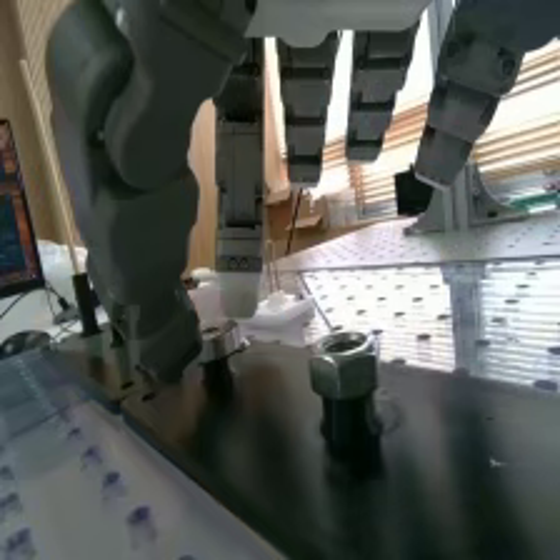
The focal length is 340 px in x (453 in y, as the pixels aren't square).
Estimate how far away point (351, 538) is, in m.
0.07
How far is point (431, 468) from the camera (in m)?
0.08
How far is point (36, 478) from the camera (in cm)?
12.2
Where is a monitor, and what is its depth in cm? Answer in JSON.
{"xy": [21, 263], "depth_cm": 82.4}
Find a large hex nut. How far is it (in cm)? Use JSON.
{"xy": [343, 366], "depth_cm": 8.8}
